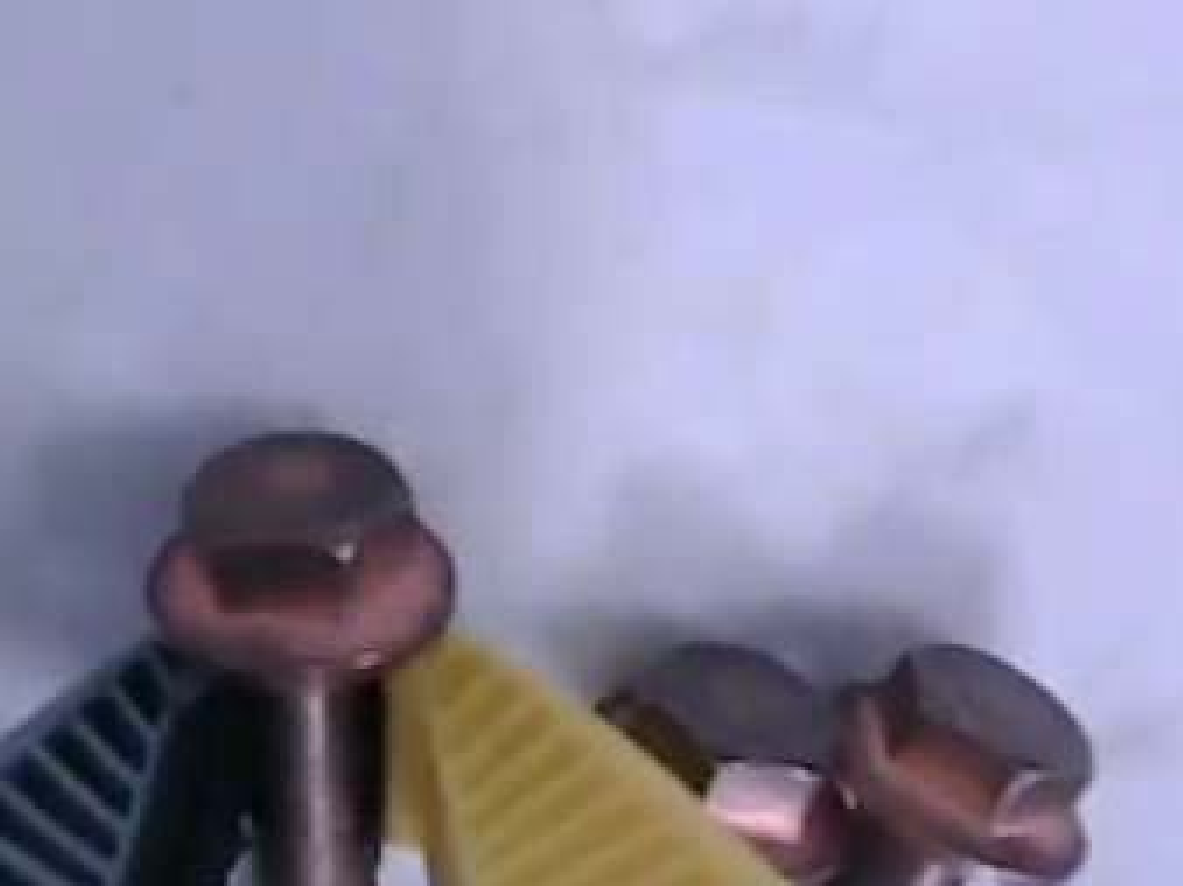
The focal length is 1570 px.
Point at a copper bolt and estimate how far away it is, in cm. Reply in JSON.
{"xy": [967, 772], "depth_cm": 11.8}
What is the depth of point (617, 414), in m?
0.117
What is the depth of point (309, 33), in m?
0.104
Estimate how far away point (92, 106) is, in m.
0.104
